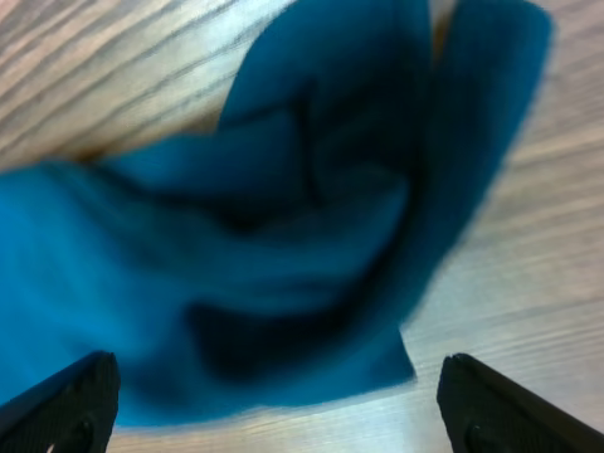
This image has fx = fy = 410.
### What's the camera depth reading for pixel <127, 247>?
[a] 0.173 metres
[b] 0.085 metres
a

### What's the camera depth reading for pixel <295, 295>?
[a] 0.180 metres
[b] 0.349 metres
a

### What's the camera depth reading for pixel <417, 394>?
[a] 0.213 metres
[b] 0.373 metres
a

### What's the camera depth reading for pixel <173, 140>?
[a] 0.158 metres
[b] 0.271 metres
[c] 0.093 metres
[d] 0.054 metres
a

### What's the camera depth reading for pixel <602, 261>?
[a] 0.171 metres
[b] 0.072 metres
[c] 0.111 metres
a

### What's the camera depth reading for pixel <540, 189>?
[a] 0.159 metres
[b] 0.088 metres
a

